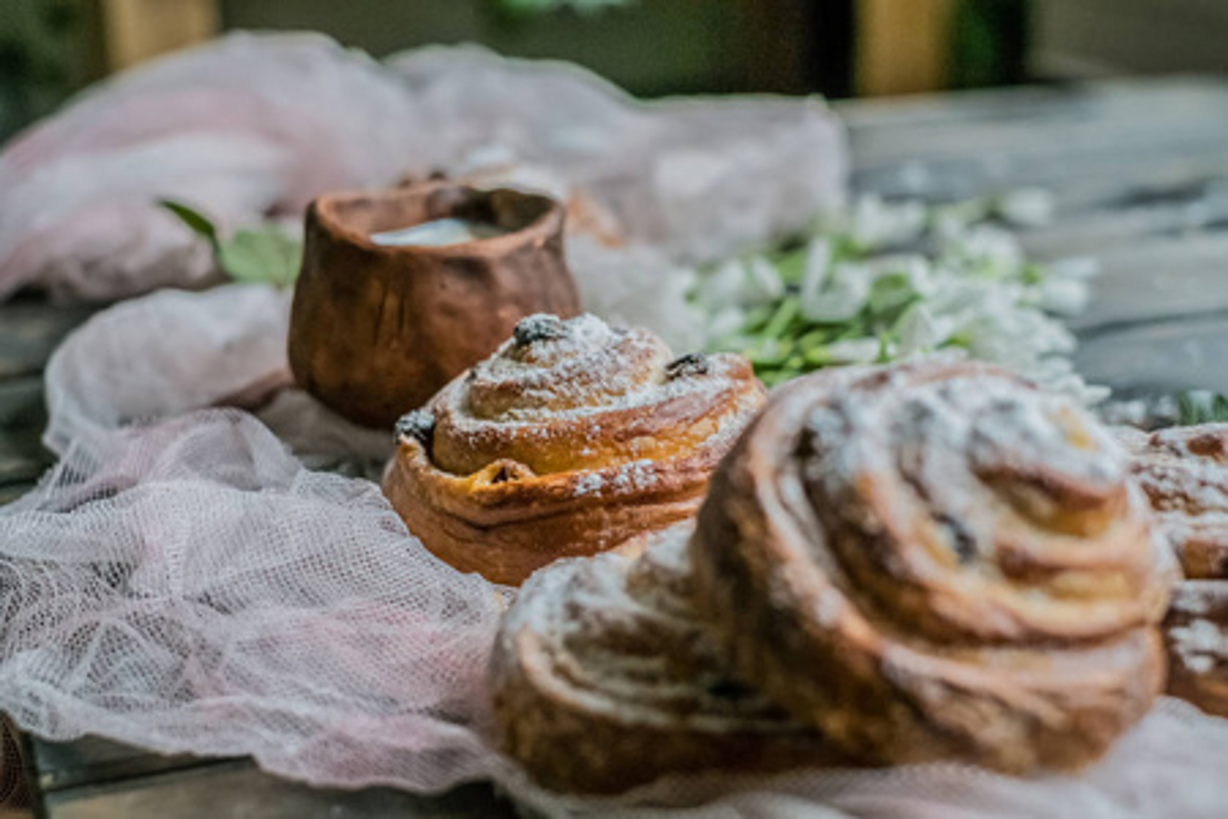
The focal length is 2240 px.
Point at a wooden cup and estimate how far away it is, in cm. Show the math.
Position in the image: (416, 293)
Edges: (290, 356), (560, 222)
Span in pixels = sqrt((560 - 290)^2 + (356 - 222)^2) = 301 px
True span: about 8.5 cm
Depth = focal length * true span / span in pixels = 2240 * 8.5 / 301 = 63.3 cm
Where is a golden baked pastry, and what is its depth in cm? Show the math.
Position in the image: (934, 569)
Edges: (716, 481), (1163, 662)
Span in pixels = sqrt((1163 - 716)^2 + (662 - 481)^2) = 482 px
True span: about 9.6 cm
Depth = focal length * true span / span in pixels = 2240 * 9.6 / 482 = 44.6 cm
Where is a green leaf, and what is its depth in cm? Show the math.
Position in the image: (260, 257)
Edges: (219, 252), (301, 260)
Span in pixels = sqrt((301 - 219)^2 + (260 - 252)^2) = 82 px
True span: about 2.9 cm
Depth = focal length * true span / span in pixels = 2240 * 2.9 / 82 = 79.2 cm
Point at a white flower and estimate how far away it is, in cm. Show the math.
Position in the image: (989, 247)
Edges: (953, 238), (1021, 257)
Span in pixels = sqrt((1021 - 953)^2 + (257 - 238)^2) = 71 px
True span: about 2.6 cm
Depth = focal length * true span / span in pixels = 2240 * 2.6 / 71 = 82.0 cm
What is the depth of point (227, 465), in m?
0.62
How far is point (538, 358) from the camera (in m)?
0.56
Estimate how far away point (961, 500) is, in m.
0.45
